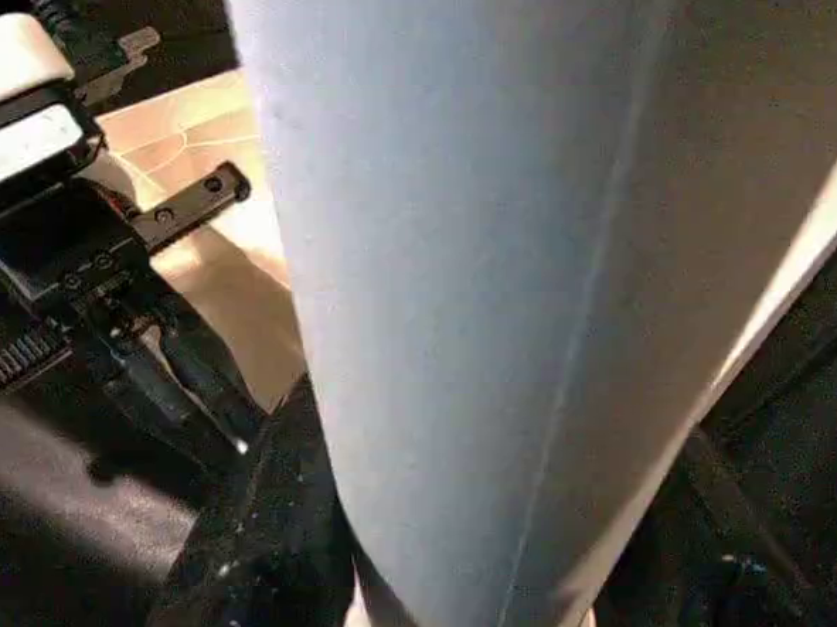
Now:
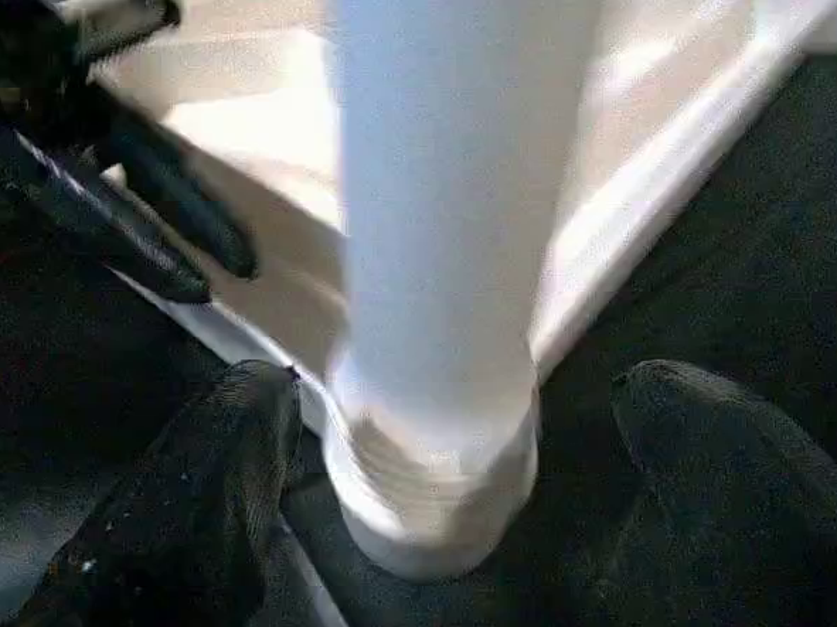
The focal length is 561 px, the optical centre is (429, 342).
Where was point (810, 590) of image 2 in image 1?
on the gripper
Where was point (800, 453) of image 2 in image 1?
on the gripper
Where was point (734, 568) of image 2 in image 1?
on the gripper
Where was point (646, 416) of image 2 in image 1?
on the gripper
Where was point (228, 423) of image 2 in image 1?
on the gripper
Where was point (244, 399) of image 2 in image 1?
on the gripper
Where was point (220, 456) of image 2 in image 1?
on the gripper
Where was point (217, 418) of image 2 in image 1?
on the gripper
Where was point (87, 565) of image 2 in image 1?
on the gripper
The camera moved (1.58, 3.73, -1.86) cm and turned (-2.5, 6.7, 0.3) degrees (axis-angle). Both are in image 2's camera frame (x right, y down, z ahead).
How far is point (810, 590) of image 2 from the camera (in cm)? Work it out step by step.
Same point in image 1: it moves with the camera, so can't triangulate
Estimated depth ≈ 6.0 cm
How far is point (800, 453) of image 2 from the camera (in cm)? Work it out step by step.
Same point in image 1: it moves with the camera, so can't triangulate
Estimated depth ≈ 6.9 cm
